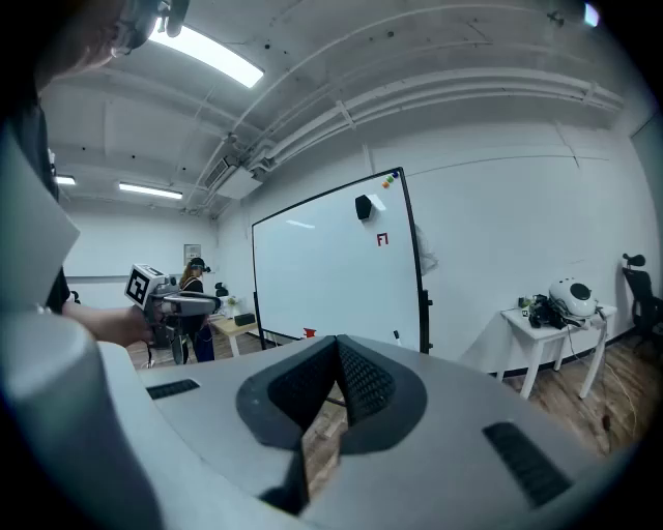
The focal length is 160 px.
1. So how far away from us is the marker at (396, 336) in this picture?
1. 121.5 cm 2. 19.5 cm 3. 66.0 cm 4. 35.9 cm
3. 66.0 cm
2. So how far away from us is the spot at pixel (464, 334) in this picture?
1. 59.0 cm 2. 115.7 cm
2. 115.7 cm
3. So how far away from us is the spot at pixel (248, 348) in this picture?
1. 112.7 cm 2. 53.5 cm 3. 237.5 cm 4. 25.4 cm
3. 237.5 cm
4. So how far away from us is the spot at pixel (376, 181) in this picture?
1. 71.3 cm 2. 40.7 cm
1. 71.3 cm
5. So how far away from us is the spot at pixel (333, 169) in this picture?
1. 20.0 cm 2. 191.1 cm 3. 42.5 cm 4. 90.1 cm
2. 191.1 cm
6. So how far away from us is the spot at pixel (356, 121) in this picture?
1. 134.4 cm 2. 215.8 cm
1. 134.4 cm
